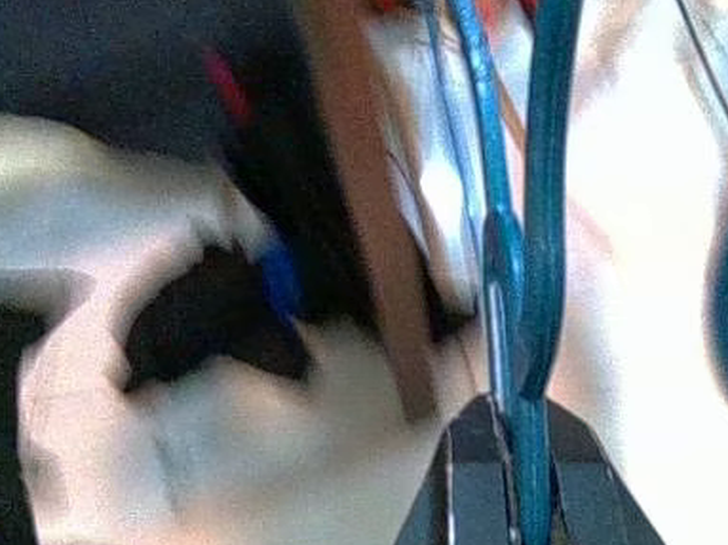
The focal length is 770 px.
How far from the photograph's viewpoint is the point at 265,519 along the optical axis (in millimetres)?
862

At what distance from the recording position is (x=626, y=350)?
0.892 m

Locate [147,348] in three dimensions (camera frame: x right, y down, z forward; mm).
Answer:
(-268, 96, 993)

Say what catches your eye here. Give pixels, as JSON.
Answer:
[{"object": "blue wire hanger", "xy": [521, 240]}]

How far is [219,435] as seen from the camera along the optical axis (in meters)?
0.937

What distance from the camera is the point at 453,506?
78 millimetres

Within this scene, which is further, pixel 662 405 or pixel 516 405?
pixel 662 405

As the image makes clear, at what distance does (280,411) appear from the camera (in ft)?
3.105

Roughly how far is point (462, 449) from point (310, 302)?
2.960 feet

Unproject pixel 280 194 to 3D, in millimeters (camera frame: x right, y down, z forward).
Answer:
(-82, -77, 790)

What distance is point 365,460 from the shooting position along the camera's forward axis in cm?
88.2

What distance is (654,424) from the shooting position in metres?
0.827

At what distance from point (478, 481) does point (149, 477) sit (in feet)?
2.962

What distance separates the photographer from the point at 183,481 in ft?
2.971

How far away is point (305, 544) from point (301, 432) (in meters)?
0.137

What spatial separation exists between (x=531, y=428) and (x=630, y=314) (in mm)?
894

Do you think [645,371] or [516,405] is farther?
[645,371]
